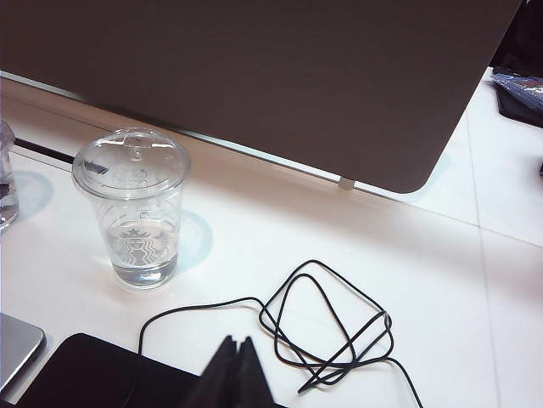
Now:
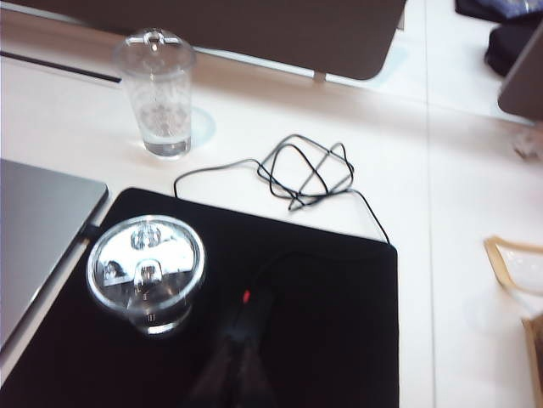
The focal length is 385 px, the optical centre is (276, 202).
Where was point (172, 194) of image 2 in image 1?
[136, 347]
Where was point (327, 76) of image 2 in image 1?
[356, 184]
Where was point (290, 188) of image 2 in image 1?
[302, 348]
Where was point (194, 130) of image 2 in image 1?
[183, 246]
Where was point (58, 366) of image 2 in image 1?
out of view
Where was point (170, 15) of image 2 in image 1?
[177, 100]
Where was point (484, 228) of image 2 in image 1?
out of view
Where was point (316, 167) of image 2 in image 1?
[341, 316]
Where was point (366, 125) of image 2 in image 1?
[405, 253]
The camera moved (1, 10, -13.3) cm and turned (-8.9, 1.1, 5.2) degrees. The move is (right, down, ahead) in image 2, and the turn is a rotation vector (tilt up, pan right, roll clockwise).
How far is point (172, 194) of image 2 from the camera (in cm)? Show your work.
In image 1: (136, 347)
Lens distortion: small
With the camera's turn undone = (136, 347) rotated by (8.9, -1.1, -5.2) degrees = (145, 294)
Disparity in y = 294 - 194 = 100 px
Pixels from centre = 294 - 202 = 92 px
Depth = (focal length * move down - pixels from centre * move ahead) / disparity = (385 * 10 - 92 * (-13.3)) / 100 = (3850 - (-1223.6)) / 100 = 5073.6 / 100 = 50.7 cm
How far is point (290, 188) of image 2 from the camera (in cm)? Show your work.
In image 1: (302, 348)
Lens distortion: small
With the camera's turn undone = (302, 348) rotated by (8.9, -1.1, -5.2) degrees = (303, 280)
Disparity in y = 280 - 188 = 92 px
Pixels from centre = 280 - 202 = 78 px
Depth = (focal length * move down - pixels from centre * move ahead) / disparity = (385 * 10 - 78 * (-13.3)) / 92 = (3850 - (-1037.4)) / 92 = 4887.4 / 92 = 53.1 cm
